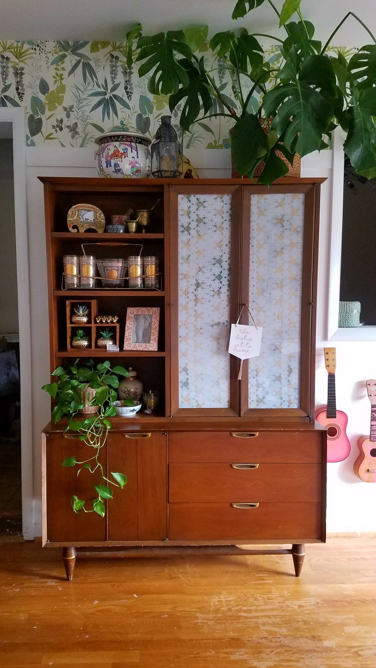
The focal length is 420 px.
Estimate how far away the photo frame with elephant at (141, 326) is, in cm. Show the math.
Edges: (141, 307), (141, 351)
Real size ≈ 20.8 cm
Apparent size = 351 − 307 = 44 px
Distance = focal length × real size ÷ apparent size = 420 × 20.8 ÷ 44 = 198.5 cm
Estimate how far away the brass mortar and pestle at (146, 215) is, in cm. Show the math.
Edges: (159, 198), (142, 232)
Real size ≈ 18.0 cm
Apparent size = √((159 − 142)² + (232 − 198)²) = 38 px
Distance = focal length × real size ÷ apparent size = 420 × 18.0 ÷ 38 = 198.9 cm
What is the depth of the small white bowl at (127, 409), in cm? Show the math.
Edges: (113, 405), (141, 407)
Real size ≈ 12.9 cm
Apparent size = √((141 − 113)² + (407 − 405)²) = 28 px
Distance = focal length × real size ÷ apparent size = 420 × 12.9 ÷ 28 = 193.5 cm
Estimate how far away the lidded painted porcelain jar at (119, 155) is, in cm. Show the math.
Edges: (94, 142), (151, 142)
Real size ≈ 25.1 cm
Apparent size = 151 − 94 = 57 px
Distance = focal length × real size ÷ apparent size = 420 × 25.1 ÷ 57 = 184.9 cm
